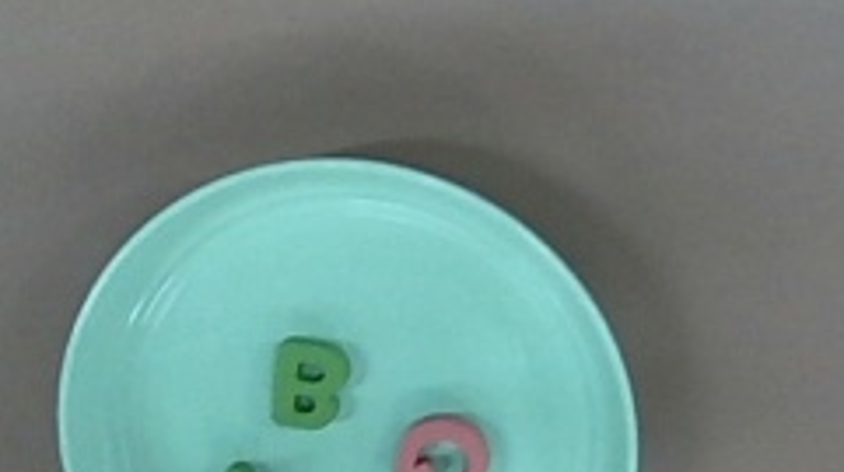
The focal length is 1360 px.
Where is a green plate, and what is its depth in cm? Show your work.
Location: (446, 305)
Edges: (61, 433), (635, 433)
Size in the image = 635 - 61 = 574 px
Physical size ~ 19.6 cm
Distance = focal length * physical size / size in the image = 1360 * 19.6 / 574 = 46.4 cm
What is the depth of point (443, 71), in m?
0.443
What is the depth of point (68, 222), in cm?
46.7
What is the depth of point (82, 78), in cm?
45.1
